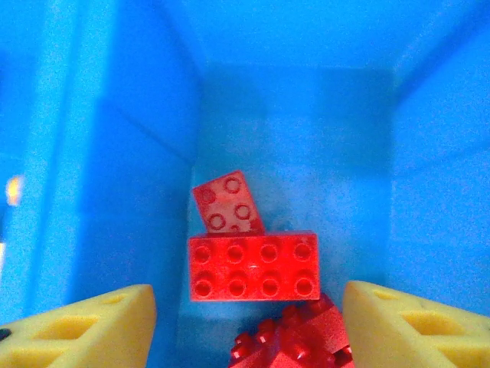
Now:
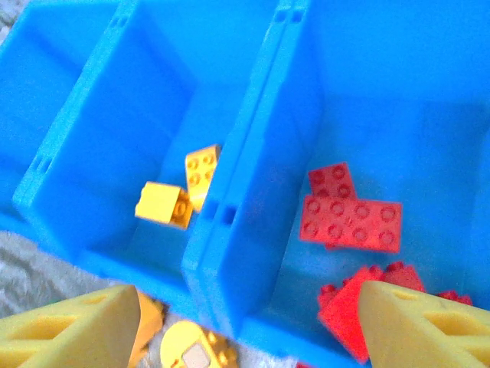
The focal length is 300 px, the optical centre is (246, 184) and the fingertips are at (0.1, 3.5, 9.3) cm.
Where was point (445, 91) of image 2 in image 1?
[344, 56]
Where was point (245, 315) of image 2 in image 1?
out of view
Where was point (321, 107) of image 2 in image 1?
[197, 87]
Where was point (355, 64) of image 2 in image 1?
[231, 25]
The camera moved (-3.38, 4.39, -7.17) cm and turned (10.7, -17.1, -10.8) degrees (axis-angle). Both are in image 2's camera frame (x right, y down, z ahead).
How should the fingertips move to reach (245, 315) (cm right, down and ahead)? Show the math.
Match in image 1: out of view, so can't triangulate
Depth ≈ 19.0 cm
Right of the camera = (x - centre x) * depth / focal length = (245 - 246) * 19.0 / 300 = -0.1 cm
Down from the camera = (y - centre y) * depth / focal length = (315 - 184) * 19.0 / 300 = 8.3 cm
From the fingertips = (right, down, depth) - fingertips = (-0.1, 8.3, 19.0) - (0.1, 3.5, 9.3) = (-0.2, 4.8, 9.7) cm
Is that point where the fingertips would close? no
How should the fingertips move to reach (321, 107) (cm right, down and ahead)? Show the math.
Match in image 1: (197, 87)
Lens distortion: small
Without the rotation = (197, 87) rotated by (-10.7, 17.1, 10.8) degrees = (300, 147)
Parallax in y = 147 - 107 = 40 px
Pixels from centre = 147 - 184 = -37 px
Depth = (focal length * move down - pixels from centre * move ahead) / parallax = (300 * 4.39 - (-37) * (-7.17)) / 40 = (1317 - 265.29) / 40 = 1051.71 / 40 = 26.3 cm
Right of the camera = (x - centre x) * depth / focal length = (321 - 246) * 26.3 / 300 = 6.6 cm
Down from the camera = (y - centre y) * depth / focal length = (107 - 184) * 26.3 / 300 = -6.8 cm
From the fingertips = (right, down, depth) - fingertips = (6.6, -6.8, 26.3) - (0.1, 3.5, 9.3) = (6.5, -10.3, 17.0) cm
Is that point where the fingertips would close? no
